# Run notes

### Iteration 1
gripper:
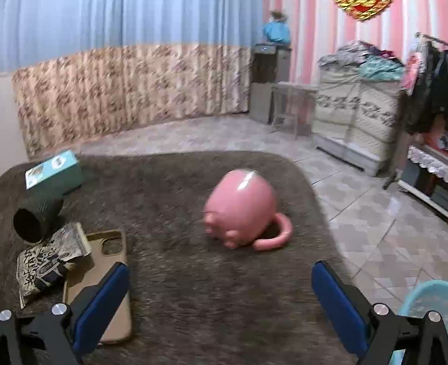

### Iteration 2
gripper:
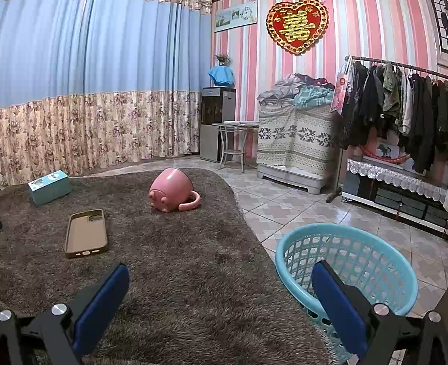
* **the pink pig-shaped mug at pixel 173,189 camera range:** 0.4 m
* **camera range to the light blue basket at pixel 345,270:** 0.4 m
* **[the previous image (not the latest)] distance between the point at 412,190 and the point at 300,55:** 1.9 m
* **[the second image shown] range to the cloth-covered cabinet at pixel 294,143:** 2.0 m
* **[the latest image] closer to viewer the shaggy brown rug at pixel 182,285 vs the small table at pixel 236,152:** The shaggy brown rug
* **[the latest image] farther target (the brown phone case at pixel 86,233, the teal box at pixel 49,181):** The teal box
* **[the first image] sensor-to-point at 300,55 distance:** 2.3 m
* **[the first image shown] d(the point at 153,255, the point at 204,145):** 1.7 m
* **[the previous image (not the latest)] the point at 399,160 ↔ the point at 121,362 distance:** 2.2 m
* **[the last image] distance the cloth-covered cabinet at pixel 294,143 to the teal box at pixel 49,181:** 1.9 m
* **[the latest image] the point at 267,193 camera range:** 1.9 m
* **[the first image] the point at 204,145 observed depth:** 1.9 m
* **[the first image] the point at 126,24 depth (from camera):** 1.7 m
